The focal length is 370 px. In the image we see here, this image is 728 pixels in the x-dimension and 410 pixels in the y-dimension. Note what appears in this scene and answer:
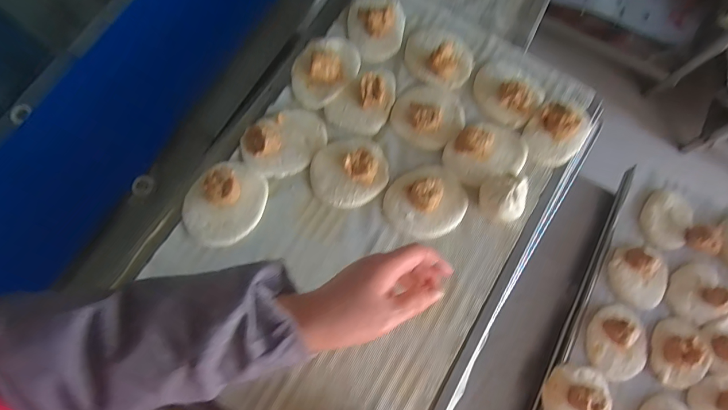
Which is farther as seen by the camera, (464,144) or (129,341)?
(464,144)

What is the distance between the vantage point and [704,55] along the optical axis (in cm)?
123.0

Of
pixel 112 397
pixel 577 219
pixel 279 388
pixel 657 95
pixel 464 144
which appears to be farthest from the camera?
pixel 657 95

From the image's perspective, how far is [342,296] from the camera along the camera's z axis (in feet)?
0.980

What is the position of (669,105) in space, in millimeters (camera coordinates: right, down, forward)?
(1197, -388, 1411)

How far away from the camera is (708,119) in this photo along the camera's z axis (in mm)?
1302

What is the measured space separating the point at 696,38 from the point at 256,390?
1887mm

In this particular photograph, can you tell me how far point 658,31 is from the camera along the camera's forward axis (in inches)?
55.20

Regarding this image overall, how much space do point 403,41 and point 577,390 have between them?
0.528m

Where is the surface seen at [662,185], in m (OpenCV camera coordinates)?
(0.463, -0.030, 0.557)

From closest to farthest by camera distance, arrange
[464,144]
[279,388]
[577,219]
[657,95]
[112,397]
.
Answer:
1. [112,397]
2. [279,388]
3. [464,144]
4. [577,219]
5. [657,95]

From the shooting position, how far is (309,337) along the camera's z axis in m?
0.284

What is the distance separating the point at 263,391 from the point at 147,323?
0.212 meters

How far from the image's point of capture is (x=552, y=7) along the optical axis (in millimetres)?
1444

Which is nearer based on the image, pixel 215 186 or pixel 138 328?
pixel 138 328

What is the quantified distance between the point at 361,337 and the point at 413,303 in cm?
5.1

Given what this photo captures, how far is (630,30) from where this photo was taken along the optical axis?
142.0 centimetres

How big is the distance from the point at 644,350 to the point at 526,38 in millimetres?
646

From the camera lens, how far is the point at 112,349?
0.259 meters

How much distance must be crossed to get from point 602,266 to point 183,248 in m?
0.580

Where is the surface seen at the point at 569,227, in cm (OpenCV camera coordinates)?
(35.1, 3.9, 62.1)

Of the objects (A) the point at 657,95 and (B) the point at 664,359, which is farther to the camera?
(A) the point at 657,95

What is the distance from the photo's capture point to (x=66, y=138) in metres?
0.702
